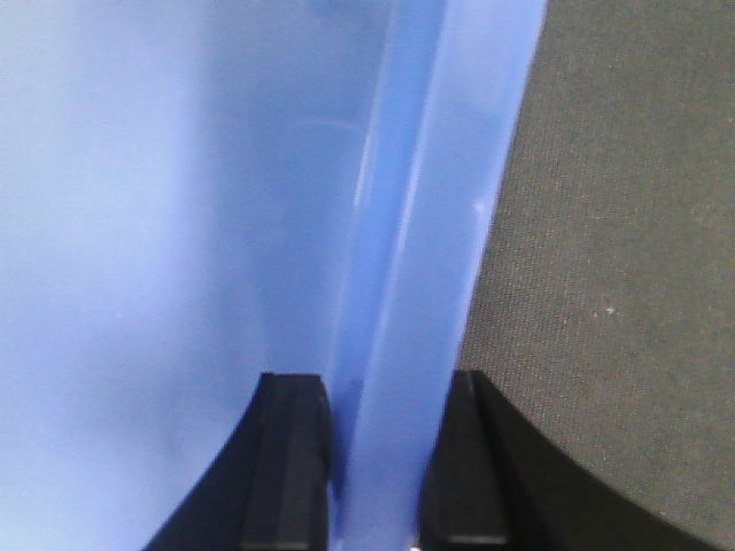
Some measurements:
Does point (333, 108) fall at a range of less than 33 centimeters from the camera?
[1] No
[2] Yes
2
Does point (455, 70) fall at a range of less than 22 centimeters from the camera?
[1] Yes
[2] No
1
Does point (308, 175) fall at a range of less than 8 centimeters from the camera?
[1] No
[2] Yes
1
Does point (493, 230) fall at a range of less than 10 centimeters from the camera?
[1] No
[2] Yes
1
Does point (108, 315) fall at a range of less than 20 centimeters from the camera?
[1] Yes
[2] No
1
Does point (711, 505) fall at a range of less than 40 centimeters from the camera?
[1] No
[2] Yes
2
